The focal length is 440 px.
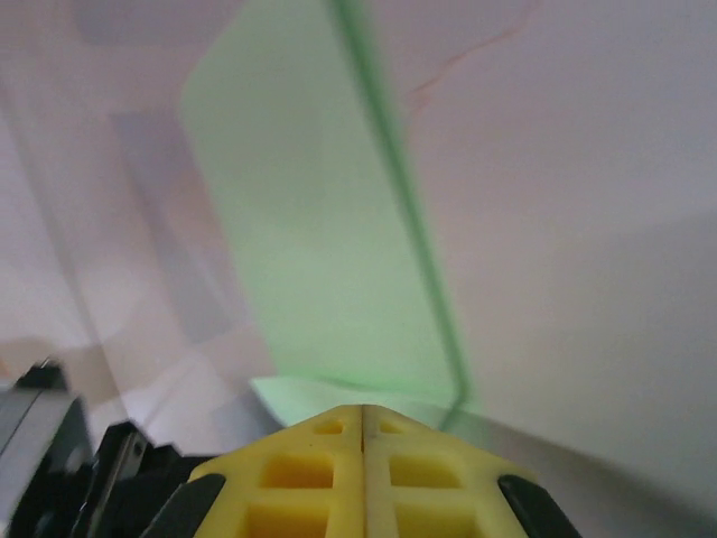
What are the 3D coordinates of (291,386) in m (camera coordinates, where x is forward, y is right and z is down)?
(0.169, -0.025, 0.045)

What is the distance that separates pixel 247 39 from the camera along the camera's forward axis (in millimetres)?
123

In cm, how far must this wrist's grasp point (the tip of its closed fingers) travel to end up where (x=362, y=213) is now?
4.9

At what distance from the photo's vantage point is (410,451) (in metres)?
0.071

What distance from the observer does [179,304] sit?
0.259 meters

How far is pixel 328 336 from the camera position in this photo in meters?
0.138

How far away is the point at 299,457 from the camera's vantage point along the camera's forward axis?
72mm

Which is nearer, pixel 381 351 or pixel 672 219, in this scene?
pixel 672 219

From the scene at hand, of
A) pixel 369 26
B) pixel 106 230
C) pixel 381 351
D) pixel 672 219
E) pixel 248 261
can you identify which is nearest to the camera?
pixel 672 219

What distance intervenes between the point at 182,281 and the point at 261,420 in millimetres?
88

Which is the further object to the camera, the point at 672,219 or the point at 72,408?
the point at 72,408

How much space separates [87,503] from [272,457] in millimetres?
132

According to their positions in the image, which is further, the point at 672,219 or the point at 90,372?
the point at 90,372

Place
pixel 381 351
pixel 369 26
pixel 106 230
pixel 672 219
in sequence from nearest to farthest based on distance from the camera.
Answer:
1. pixel 672 219
2. pixel 369 26
3. pixel 381 351
4. pixel 106 230

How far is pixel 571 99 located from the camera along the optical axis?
2.53 inches

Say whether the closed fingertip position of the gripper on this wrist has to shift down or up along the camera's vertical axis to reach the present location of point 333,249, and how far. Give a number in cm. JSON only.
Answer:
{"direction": "up", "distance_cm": 3.9}

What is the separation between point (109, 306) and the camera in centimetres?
48.0

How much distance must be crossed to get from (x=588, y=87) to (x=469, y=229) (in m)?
0.031

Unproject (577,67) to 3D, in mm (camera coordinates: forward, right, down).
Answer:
(62, 32, -29)

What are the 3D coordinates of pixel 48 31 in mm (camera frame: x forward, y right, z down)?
(301, -212, -164)

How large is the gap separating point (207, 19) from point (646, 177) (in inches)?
5.20

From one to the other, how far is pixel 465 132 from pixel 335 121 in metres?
0.037

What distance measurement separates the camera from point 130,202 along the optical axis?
0.273 metres

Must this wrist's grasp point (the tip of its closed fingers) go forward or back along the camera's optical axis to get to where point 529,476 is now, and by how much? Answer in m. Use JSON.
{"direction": "back", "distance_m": 0.030}

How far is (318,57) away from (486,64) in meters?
0.046

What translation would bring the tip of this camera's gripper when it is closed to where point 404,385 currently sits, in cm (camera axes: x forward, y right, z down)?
(2.2, 1.2, -0.3)

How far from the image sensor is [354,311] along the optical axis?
0.123m
